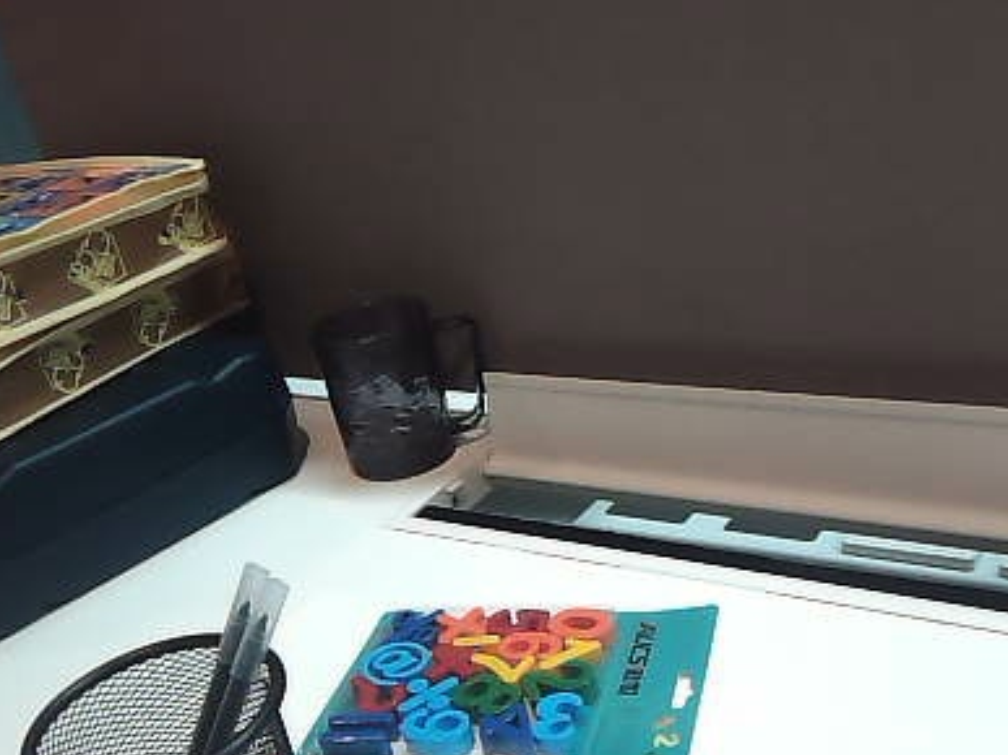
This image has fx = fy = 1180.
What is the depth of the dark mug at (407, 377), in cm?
76.7
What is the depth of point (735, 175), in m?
0.629
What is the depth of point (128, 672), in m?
0.445
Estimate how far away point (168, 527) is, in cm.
73.7
